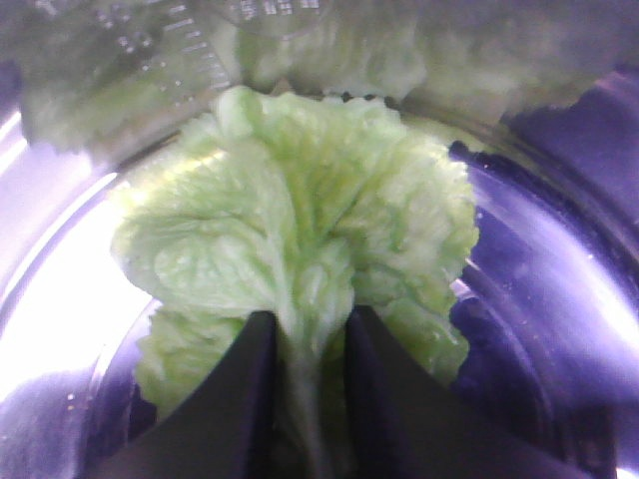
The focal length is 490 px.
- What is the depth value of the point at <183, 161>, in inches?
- The camera is 4.9 inches from the point at <183, 161>.
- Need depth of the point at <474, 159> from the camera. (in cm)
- That's 14.3 centimeters.
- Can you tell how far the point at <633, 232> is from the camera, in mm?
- 130 millimeters.
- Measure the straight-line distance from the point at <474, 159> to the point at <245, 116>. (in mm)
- Roughly 69 millimeters.
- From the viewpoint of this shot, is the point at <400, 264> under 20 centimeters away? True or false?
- True
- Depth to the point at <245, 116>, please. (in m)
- About 0.115 meters.
